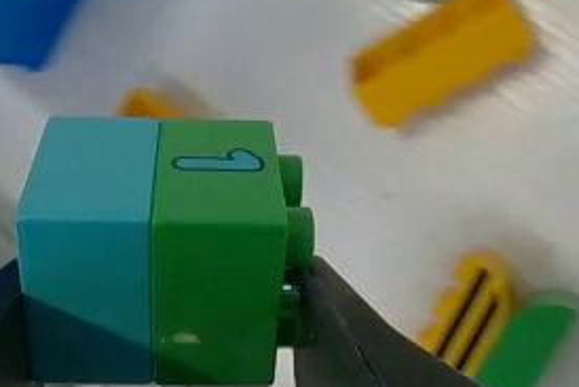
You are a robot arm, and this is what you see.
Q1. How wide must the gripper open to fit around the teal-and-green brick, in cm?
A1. 4.4 cm

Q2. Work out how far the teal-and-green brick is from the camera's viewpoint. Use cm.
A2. 11.7 cm

